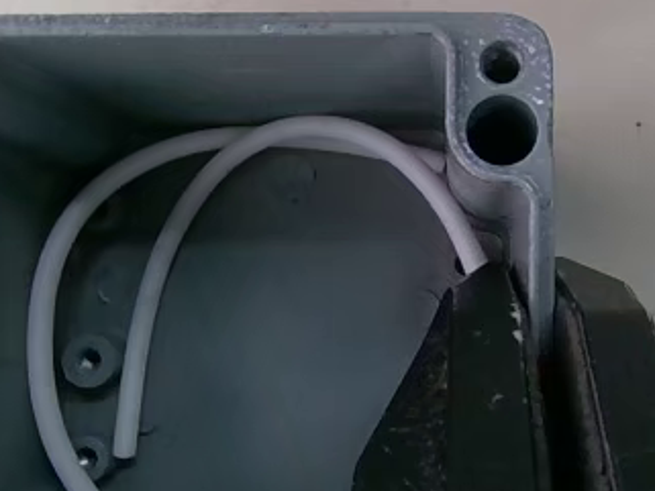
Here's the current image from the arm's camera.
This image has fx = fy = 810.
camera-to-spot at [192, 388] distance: 12.0 centimetres
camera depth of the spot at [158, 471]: 11.9 centimetres
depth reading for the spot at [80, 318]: 12.2 centimetres
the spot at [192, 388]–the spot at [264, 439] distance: 1.3 centimetres
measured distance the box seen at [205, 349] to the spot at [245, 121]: 3.3 centimetres
